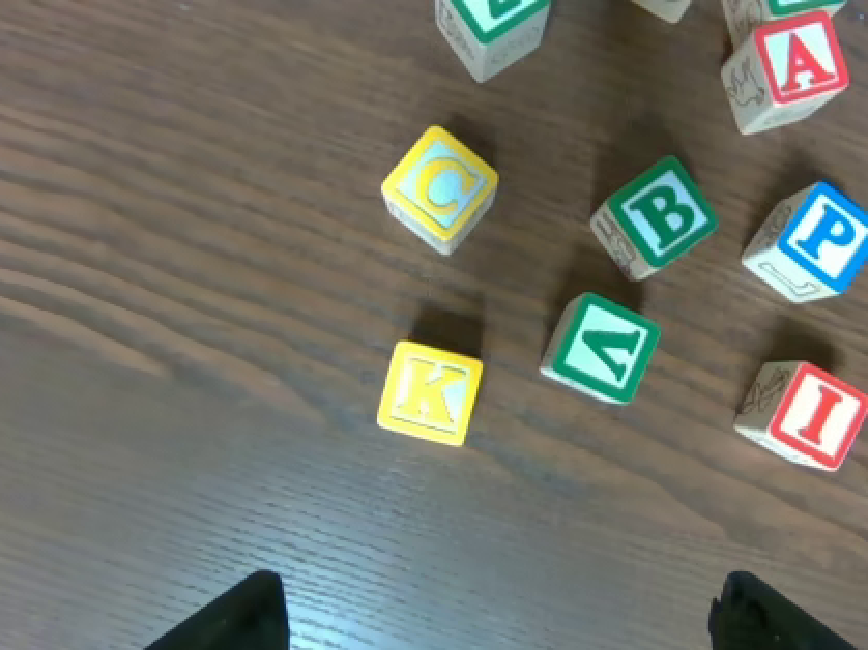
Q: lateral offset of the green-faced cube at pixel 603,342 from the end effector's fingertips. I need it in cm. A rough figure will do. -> Right 4 centimeters.
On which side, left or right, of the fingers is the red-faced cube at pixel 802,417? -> Right.
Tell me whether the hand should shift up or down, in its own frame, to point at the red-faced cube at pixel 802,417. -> Down.
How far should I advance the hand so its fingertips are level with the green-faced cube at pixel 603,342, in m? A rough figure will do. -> 0.14 meters.
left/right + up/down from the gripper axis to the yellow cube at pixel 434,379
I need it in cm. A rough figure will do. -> Left 2 centimeters; down 3 centimeters.
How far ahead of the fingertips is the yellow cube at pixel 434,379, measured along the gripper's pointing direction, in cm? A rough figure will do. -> 13 centimeters.
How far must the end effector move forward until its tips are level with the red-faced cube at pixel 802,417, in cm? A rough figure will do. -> 13 centimeters.
